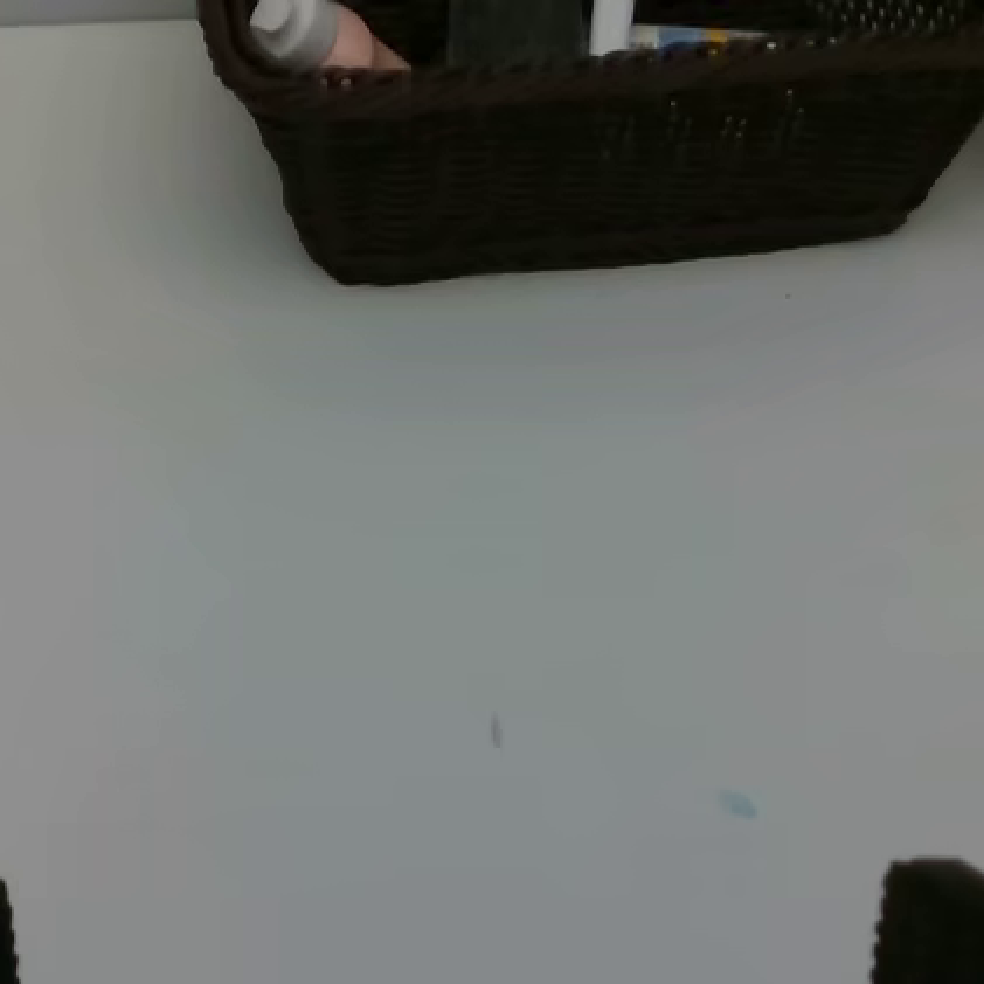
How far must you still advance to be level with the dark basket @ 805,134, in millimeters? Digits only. 374
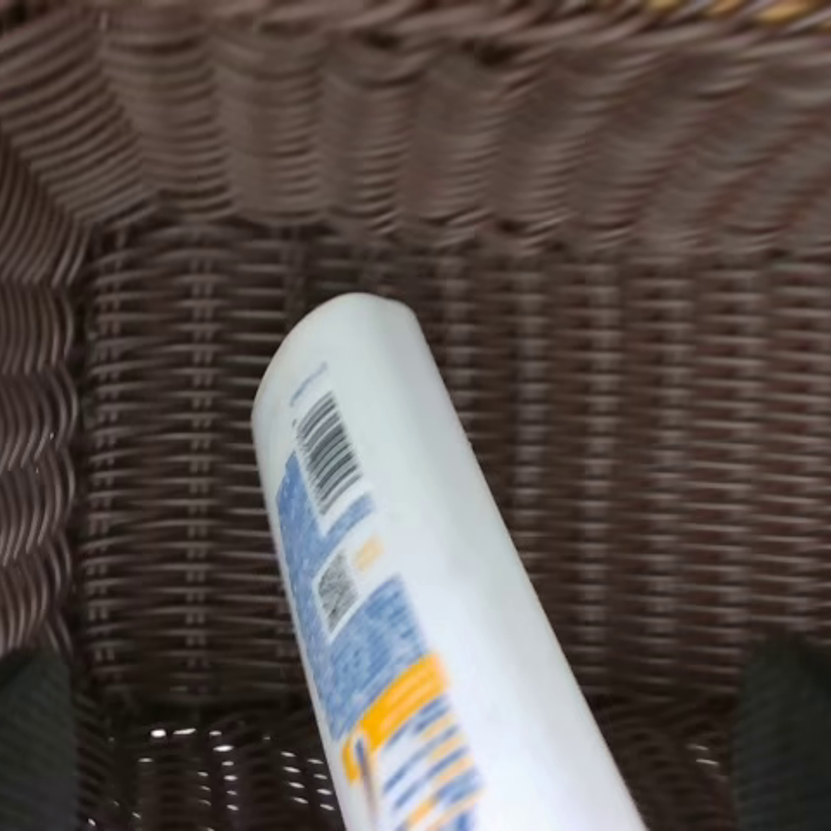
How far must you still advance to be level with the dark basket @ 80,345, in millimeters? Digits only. 156
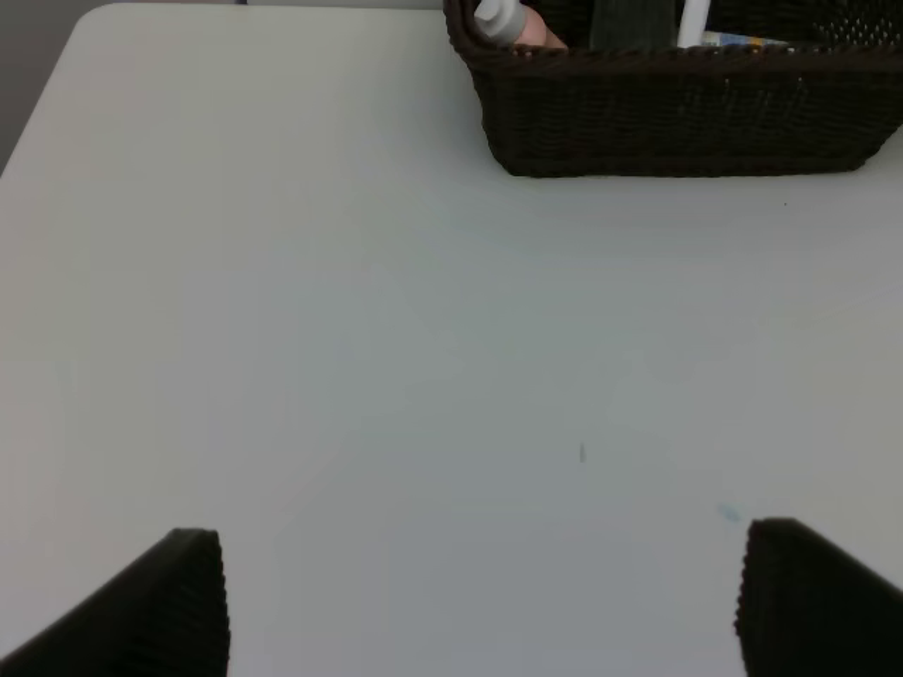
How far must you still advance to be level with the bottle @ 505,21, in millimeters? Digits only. 346
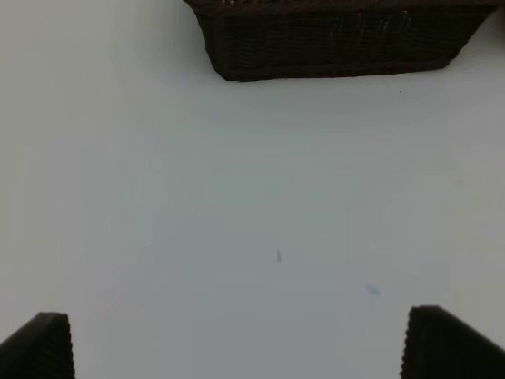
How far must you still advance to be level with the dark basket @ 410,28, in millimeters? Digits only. 367
